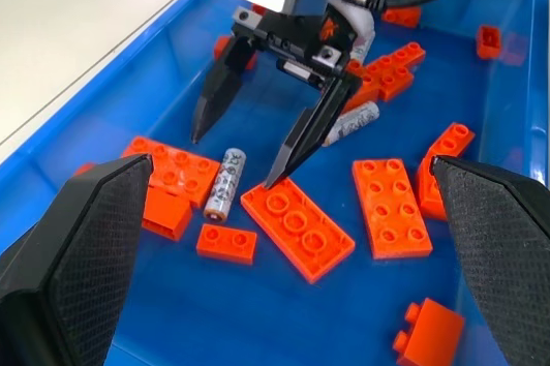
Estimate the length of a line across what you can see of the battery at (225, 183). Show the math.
True size ~ 4.6 cm
Edges: (212, 220), (239, 148)
Size in pixels = sqrt((239 - 212)**2 + (220 - 148)**2) = 77 px
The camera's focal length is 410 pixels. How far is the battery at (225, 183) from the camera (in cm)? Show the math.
Depth = focal length * true size / size in pixels = 410 * 4.6 / 77 = 24.5 cm
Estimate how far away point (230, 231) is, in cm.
21.6
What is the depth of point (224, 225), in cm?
22.7
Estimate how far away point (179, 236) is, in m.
0.221
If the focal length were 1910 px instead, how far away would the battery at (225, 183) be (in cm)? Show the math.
Depth = focal length * true size / size in pixels = 1910 * 4.6 / 77 = 114.1 cm
